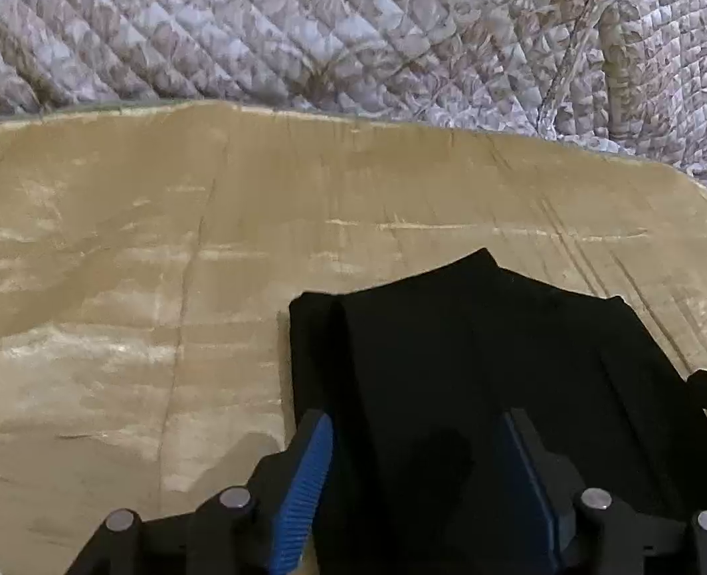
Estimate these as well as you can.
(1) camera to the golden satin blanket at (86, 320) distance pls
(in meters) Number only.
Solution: 0.178
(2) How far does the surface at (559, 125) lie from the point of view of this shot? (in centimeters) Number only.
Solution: 48.8
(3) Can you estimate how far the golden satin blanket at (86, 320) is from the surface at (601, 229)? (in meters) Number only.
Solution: 0.383
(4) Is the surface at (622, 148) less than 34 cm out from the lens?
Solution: Nope
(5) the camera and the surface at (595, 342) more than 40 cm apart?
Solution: Nope
